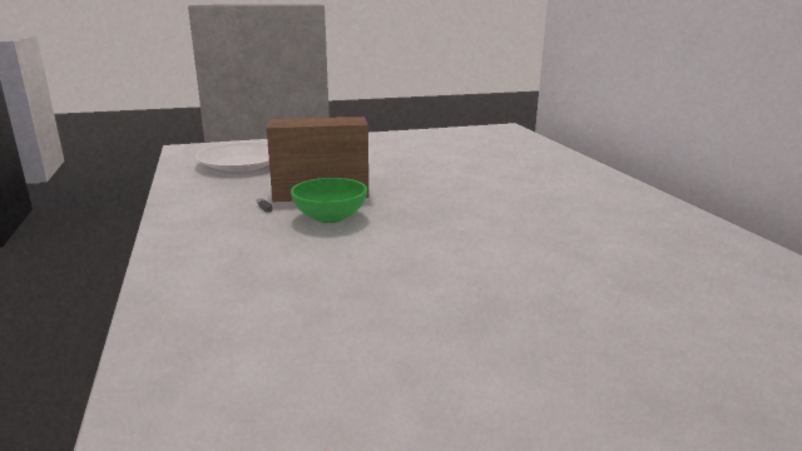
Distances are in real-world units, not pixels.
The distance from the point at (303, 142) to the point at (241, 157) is 0.246 meters.
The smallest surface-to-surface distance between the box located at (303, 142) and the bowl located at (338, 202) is 0.020 meters.
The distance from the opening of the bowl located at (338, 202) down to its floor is 0.029 meters.
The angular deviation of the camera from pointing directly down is 68°.
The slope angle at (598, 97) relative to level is 90°.
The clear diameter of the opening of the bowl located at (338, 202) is 0.083 meters.
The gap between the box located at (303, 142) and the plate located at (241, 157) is 0.074 meters.
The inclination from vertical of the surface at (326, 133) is 1°.
